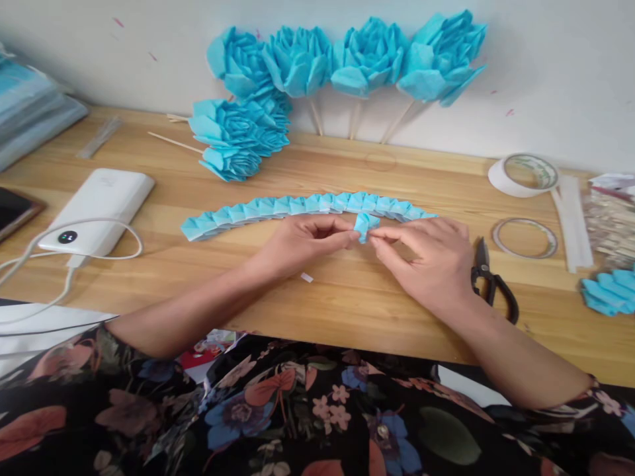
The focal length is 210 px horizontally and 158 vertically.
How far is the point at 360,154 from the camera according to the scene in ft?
1.078

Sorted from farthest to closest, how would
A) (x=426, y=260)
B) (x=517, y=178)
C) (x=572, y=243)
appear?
(x=517, y=178)
(x=572, y=243)
(x=426, y=260)

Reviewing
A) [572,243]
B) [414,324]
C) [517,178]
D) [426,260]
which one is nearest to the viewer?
[426,260]

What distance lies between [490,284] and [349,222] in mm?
215

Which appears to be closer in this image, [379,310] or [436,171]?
[379,310]

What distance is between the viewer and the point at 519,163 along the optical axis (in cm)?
31.5

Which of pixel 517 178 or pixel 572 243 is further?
pixel 517 178

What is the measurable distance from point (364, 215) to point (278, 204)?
0.424 feet

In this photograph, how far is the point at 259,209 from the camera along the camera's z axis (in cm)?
28.3

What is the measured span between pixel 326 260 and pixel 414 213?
148 mm

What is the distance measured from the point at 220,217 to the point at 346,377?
0.910ft

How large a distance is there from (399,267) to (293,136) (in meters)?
0.316

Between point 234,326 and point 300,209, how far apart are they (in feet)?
0.671

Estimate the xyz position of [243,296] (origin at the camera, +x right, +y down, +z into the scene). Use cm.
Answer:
(-7.1, 7.5, 20.4)

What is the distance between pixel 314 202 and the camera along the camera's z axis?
0.288 meters

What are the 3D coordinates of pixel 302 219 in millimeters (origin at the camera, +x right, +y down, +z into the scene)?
(-14, -24, 206)

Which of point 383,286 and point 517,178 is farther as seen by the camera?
point 517,178

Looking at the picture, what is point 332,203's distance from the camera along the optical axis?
0.285 metres

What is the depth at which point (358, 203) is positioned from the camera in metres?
0.285

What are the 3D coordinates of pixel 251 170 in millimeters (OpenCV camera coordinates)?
(-91, -124, 294)

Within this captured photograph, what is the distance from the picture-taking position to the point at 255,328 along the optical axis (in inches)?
9.70

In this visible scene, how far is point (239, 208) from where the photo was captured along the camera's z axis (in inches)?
11.33

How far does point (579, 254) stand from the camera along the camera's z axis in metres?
0.263
